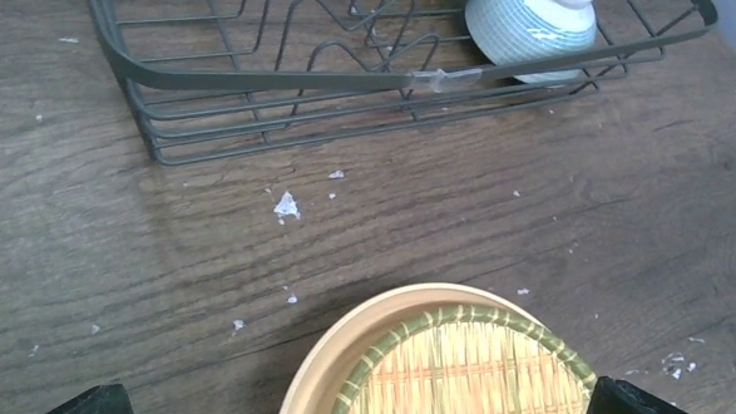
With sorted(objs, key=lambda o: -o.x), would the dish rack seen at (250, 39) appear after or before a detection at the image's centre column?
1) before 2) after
2
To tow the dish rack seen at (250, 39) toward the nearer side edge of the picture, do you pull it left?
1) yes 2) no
1
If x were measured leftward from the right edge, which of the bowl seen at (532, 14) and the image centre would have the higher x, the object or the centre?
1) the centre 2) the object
1
